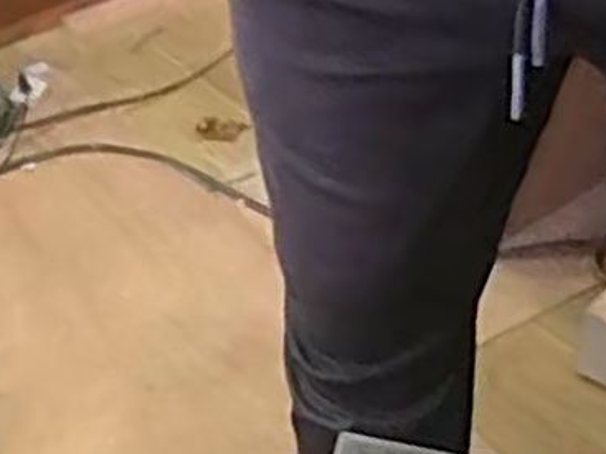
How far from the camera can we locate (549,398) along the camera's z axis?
129.9cm

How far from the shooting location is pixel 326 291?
71.5 centimetres

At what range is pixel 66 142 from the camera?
5.967ft

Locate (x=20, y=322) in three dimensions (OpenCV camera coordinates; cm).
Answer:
(-39.1, 13.2, 148.9)

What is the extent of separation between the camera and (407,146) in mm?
614

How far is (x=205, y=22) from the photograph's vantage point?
84.89 inches

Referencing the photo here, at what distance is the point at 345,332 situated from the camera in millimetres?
703

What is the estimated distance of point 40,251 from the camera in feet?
5.298

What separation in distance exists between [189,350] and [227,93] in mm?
650

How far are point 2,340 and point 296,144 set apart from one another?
0.953 meters

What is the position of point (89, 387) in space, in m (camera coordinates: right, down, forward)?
(-0.273, 0.205, 1.382)

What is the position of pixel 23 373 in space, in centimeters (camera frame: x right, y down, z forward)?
(-36.6, 19.2, 140.6)

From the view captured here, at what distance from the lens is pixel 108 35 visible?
213.4 centimetres

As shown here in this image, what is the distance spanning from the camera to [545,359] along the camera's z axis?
52.84 inches

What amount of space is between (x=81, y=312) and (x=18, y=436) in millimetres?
251
